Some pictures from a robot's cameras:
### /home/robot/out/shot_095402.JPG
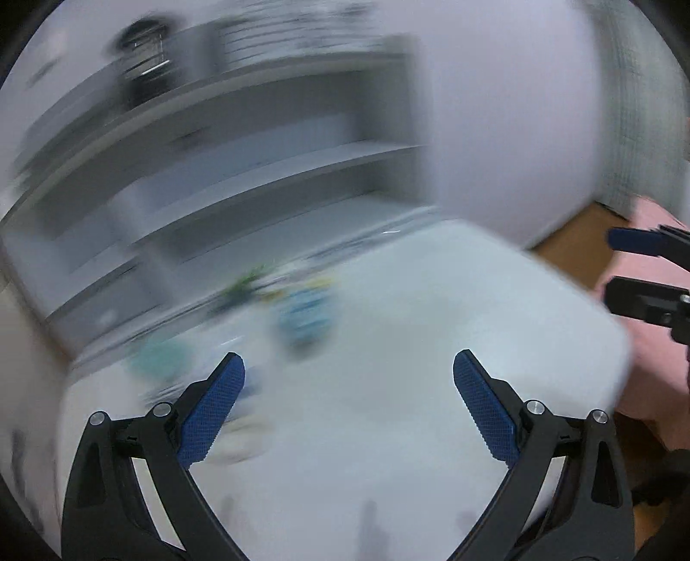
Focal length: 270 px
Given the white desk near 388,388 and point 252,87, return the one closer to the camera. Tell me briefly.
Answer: I'd say the white desk near 388,388.
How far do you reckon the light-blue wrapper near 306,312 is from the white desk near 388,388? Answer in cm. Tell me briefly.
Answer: The distance is about 11 cm.
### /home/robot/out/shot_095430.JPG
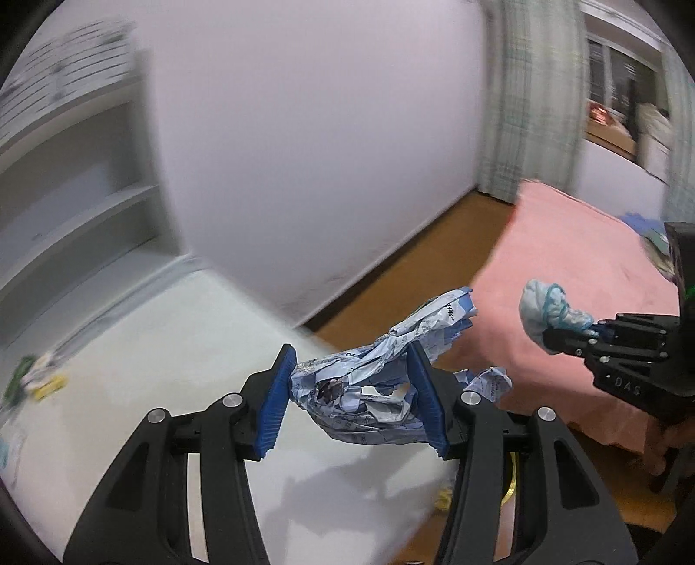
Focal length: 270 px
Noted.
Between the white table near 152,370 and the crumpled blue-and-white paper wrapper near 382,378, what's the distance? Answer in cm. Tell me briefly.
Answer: The distance is about 23 cm.
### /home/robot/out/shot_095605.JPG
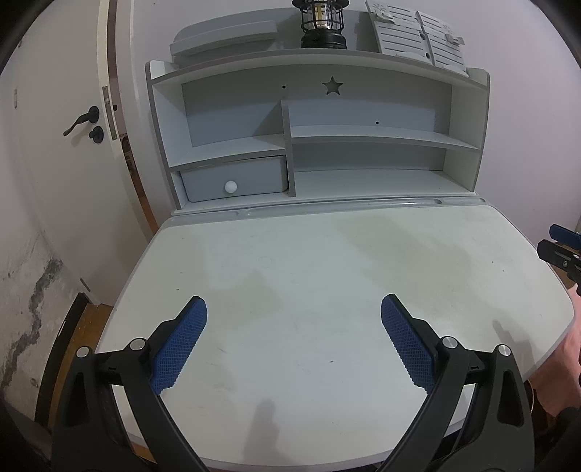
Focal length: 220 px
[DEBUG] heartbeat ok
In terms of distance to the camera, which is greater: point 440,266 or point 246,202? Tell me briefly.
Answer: Point 246,202 is deeper.
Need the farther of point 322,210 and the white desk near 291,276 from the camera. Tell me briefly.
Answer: Point 322,210 lies farther out.
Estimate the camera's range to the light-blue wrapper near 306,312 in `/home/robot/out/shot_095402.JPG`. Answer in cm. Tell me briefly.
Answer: The depth is 27 cm.
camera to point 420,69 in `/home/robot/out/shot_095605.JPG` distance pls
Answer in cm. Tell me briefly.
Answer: Close to 31 cm.
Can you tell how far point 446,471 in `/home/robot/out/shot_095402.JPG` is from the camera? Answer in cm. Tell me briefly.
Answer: Close to 15 cm.
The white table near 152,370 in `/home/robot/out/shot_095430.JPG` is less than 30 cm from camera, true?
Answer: Yes
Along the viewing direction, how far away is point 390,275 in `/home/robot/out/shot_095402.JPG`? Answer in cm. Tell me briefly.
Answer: The camera is 34 cm from point 390,275 in `/home/robot/out/shot_095402.JPG`.
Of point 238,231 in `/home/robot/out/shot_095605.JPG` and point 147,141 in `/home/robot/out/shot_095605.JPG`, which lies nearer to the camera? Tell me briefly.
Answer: Going with point 238,231 in `/home/robot/out/shot_095605.JPG`.
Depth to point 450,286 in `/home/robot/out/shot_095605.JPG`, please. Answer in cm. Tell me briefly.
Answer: I'd say 24 cm.
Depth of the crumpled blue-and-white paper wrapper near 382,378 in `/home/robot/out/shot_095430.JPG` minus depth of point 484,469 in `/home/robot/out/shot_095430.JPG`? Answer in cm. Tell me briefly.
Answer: Estimated 7 cm.
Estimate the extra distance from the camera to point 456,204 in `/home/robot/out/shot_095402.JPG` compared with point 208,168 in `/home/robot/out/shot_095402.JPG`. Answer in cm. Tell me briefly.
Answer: Point 456,204 in `/home/robot/out/shot_095402.JPG` is farther by 38 cm.
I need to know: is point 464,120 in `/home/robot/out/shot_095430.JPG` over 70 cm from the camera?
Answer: Yes
